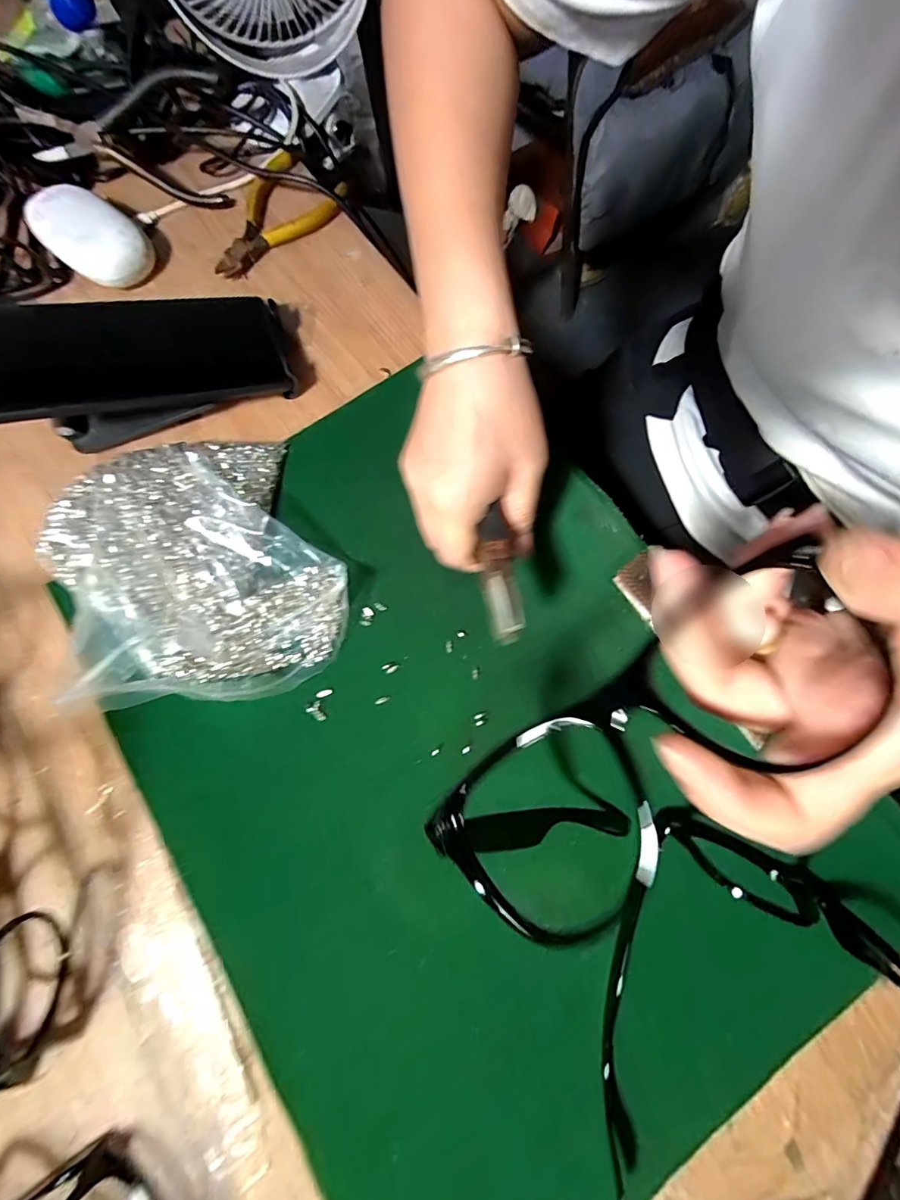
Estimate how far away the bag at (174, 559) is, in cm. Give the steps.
Edge pixels: (43, 565), (346, 565)
Real span ≈ 17.7 cm
Span in the image = 346 − 43 = 303 px
Focal length ≈ 480 px
Distance from the camera = focal length × real span / span in the image = 480 × 17.7 / 303 = 28.0 cm
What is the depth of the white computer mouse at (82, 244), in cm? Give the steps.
Edge pixels: (32, 195), (150, 279)
Real span ≈ 10.7 cm
Span in the image = √((150 − 32)² + (279 − 195)²) = 145 px
Distance from the camera = focal length × real span / span in the image = 480 × 10.7 / 145 = 35.4 cm
